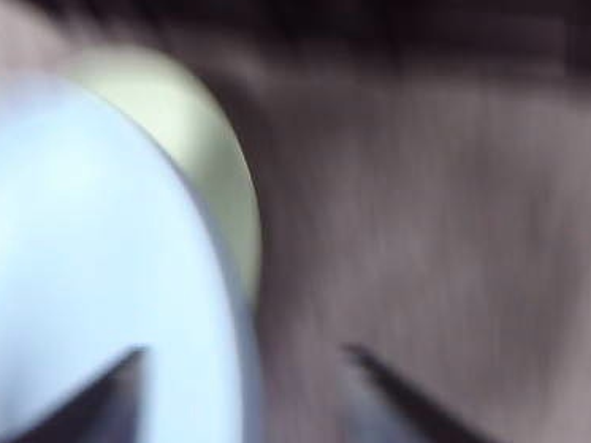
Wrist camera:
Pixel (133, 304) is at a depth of 245 millimeters.
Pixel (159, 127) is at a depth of 389 millimeters.
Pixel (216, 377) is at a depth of 207 millimeters.
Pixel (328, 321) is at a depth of 327 millimeters.
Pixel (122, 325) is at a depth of 248 millimeters.
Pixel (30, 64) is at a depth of 458 millimeters.
